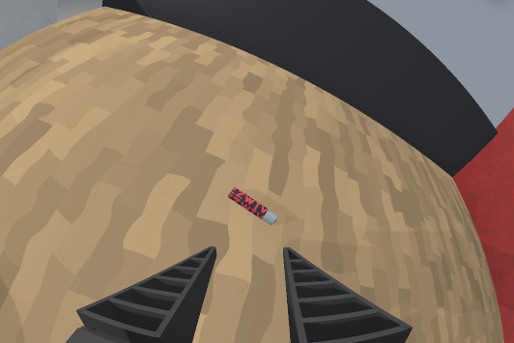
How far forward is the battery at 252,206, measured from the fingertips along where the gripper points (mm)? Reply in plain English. Along the gripper's pointing direction, the battery at 252,206 lies ahead of the fingertips by 58 mm.
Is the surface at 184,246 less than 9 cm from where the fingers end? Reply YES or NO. YES
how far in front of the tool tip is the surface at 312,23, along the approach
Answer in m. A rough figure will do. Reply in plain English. Along the gripper's pointing direction, the surface at 312,23 lies ahead of the fingertips by 0.29 m.
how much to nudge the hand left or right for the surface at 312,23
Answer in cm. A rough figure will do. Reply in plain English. The side-to-side move that centers the gripper on the surface at 312,23 is 10 cm right.
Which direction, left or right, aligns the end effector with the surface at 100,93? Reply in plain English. Compared with the jaws, the surface at 100,93 is off to the left.
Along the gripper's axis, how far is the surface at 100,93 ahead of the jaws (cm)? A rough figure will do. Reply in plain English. Looking down the gripper's axis, the fingertips are behind the surface at 100,93 by 9 cm.
